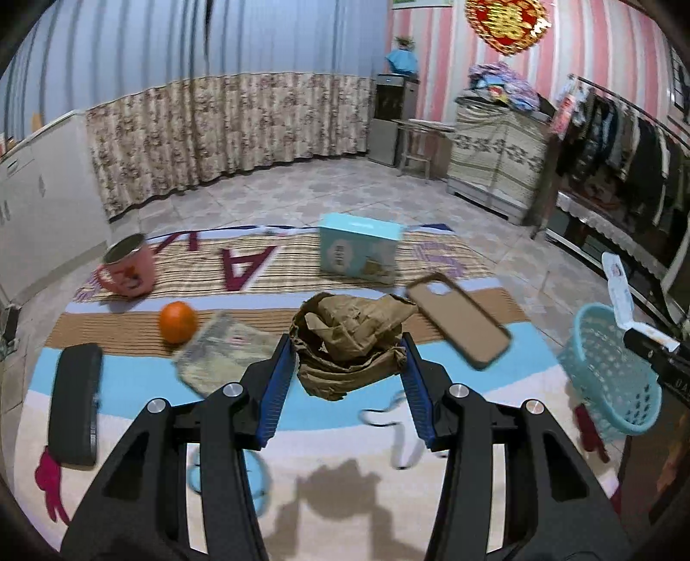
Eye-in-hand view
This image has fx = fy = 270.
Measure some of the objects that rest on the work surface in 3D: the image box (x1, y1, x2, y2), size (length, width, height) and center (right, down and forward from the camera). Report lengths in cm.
1. orange fruit: [159, 301, 198, 344]; [3.8, 3.5, 3.8]; [-18.1, 5.1, 24.8] cm

